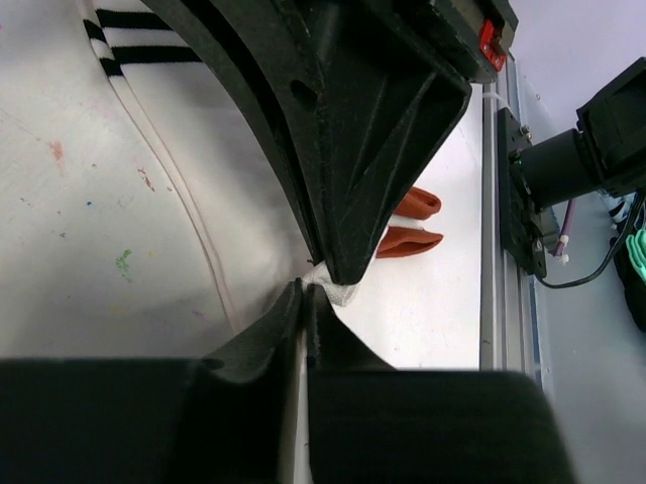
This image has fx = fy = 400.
I want to know how far pixel [416, 348] is from the camera. Answer: Around 0.215 meters.
quick q: the white ankle sock @ [237, 151] farther from cam than pixel [142, 344]? Return a boolean. Answer: true
Work out how far pixel [598, 316] is from the camera's viewpoint. Answer: Roughly 0.476 meters from the viewpoint.
Estimate how far from the lens pixel [120, 351] is. Answer: It's about 0.116 meters away.
which is nearer, pixel [516, 269] or pixel [267, 147] Answer: Pixel [267, 147], it seems.
distance from the white ankle sock @ [237, 151] to pixel [142, 344]? Answer: Roughly 0.088 meters in a straight line.
